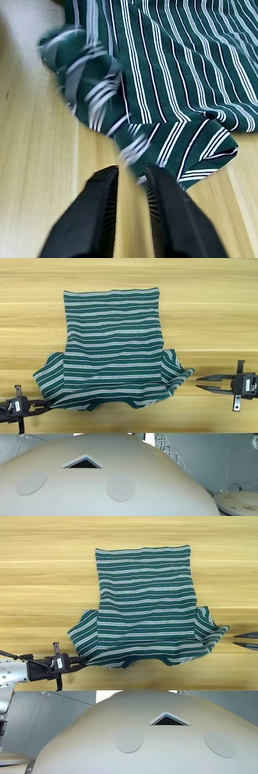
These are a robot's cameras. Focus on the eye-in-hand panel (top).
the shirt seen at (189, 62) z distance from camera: 9.0 inches.
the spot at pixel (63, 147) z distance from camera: 6.2 inches.
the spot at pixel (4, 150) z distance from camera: 5.9 inches.
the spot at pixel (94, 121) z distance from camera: 6.6 inches.
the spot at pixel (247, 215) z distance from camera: 6.3 inches.
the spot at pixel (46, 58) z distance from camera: 7.5 inches.
